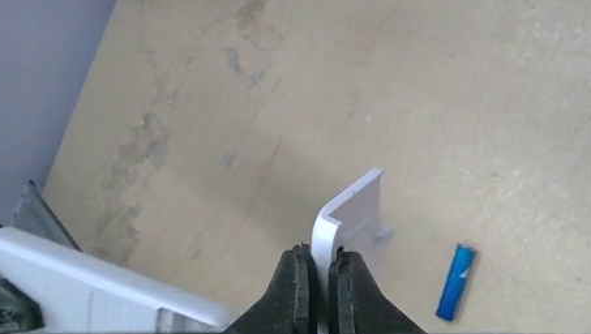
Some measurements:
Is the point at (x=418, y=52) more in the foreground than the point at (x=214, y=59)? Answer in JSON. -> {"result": true}
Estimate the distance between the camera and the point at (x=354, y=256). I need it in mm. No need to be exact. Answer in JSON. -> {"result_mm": 125}
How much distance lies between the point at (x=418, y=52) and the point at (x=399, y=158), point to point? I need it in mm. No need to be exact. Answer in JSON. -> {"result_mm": 72}
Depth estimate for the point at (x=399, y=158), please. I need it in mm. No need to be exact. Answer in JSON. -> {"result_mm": 366}
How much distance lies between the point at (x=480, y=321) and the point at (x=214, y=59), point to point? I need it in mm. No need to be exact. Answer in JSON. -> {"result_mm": 346}
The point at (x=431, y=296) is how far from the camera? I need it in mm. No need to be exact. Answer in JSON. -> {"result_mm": 332}
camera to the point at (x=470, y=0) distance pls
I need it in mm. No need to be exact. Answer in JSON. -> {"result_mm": 351}
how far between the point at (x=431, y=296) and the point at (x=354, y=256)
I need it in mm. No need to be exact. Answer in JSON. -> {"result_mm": 224}
